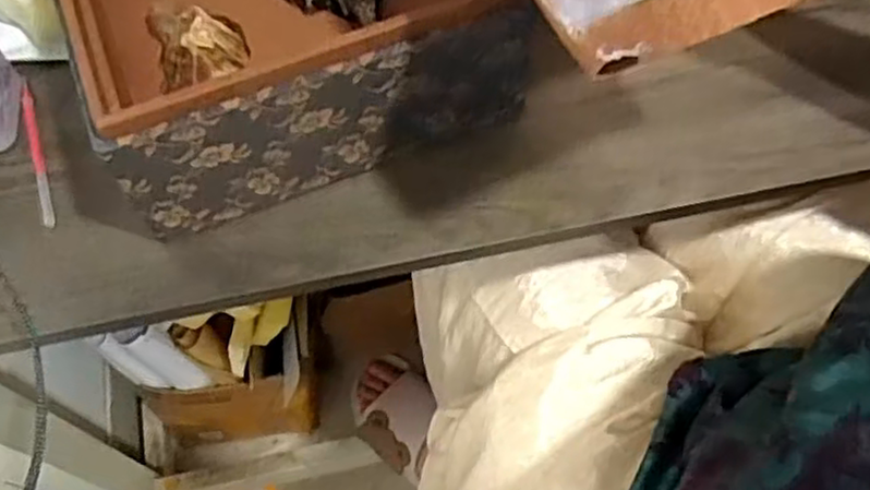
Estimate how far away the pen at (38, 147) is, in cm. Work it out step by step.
Edges: (23, 84), (52, 229)
Actual span parallel to the image plane ≈ 8.5 cm
Span in pixels = √((52 - 23)² + (229 - 84)²) = 148 px
Focal length ≈ 790 px
Depth = focal length · actual span / span in pixels = 790 · 8.5 / 148 = 45.4 cm
